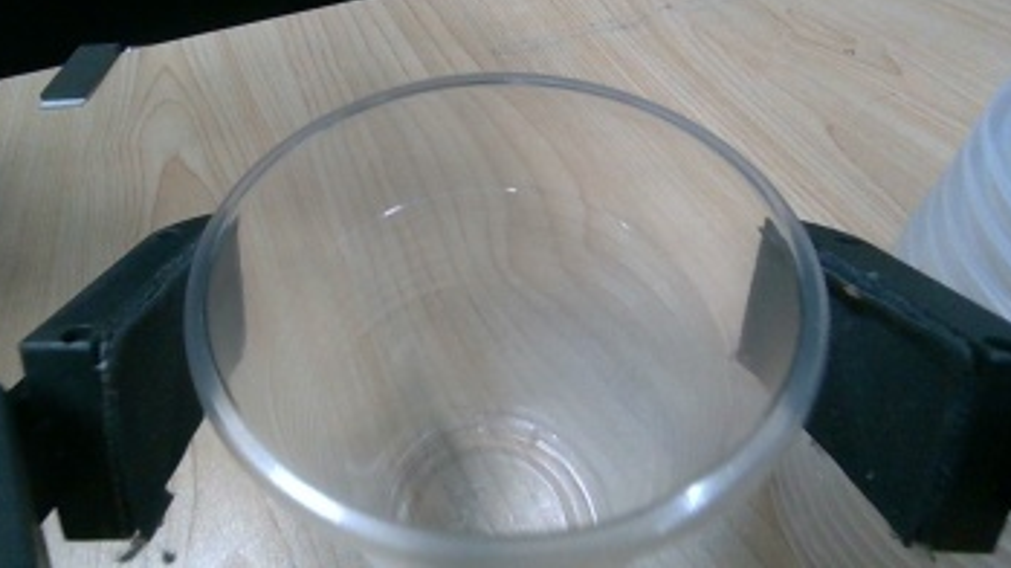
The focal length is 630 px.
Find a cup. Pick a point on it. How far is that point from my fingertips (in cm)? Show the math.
Where the fingertips would meet: at (480, 256), depth ≈ 11.2 cm
Cup: at (467, 323), depth ≈ 16.6 cm
Forward = object depth − fingertip depth = 16.6 − 11.2 = 5.4 cm
Right of the fingertips ≈ 0.1 cm
Down from the fingertips ≈ 2.1 cm
Total distance = √(forward² + right² + down²) = √(5.4² + 0.1² + 2.1²) = 5.8 cm
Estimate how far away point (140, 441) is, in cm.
7.0
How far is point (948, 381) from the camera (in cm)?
6.1
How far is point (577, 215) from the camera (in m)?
0.13
